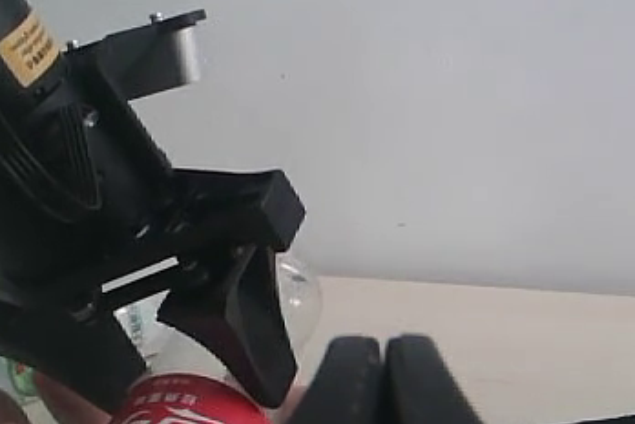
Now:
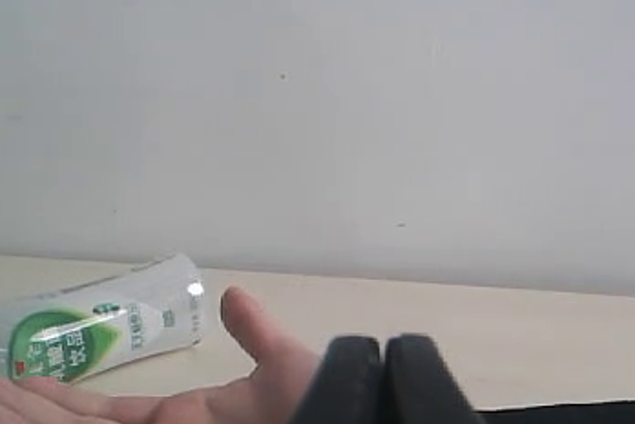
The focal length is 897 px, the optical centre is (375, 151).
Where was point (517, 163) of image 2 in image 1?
[517, 162]
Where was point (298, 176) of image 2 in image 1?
[298, 175]
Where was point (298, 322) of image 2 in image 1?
[300, 321]
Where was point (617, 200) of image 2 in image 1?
[618, 199]
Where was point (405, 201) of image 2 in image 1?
[406, 201]
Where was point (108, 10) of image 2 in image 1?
[107, 8]
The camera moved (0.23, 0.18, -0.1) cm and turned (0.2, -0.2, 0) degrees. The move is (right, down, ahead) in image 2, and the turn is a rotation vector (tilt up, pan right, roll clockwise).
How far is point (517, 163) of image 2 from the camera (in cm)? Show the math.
Match in image 1: (517, 162)
Lens distortion: small
With the camera's turn undone = (517, 162) rotated by (-0.2, 0.2, 0) degrees = (520, 165)
Parallax in x = 520 − 517 = 3 px, too small to triangulate
Depth by eye ≈ 68.6 cm
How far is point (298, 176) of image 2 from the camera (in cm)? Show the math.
Match in image 1: (298, 175)
Lens distortion: small
With the camera's turn undone = (298, 175) rotated by (-0.2, 0.2, 0) degrees = (301, 178)
Parallax in x = 301 − 298 = 3 px, too small to triangulate
Depth by eye ≈ 71.9 cm
